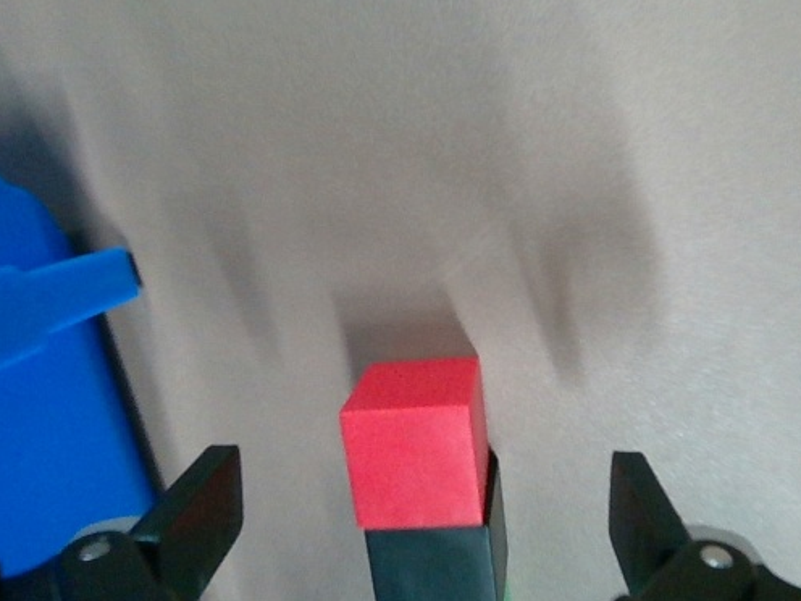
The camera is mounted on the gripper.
1. how much do we shift the wrist sideways to center the fingers on the red cube at column 414, row 440
Answer in a sentence.
I'd say 0.1 in to the left.
2. Specify the displacement of the fingertips to the black cube at column 430, row 575, resolved along the gripper's left-right, up-down and forward-back axes. Reply in plain English.
Approximately 0.0 in to the right, 0.8 in down and 0.2 in back.
3. Does the hand have to go higher or lower in its camera image to point at the red cube at column 414, row 440? Answer in a sentence.
Move the hand up.
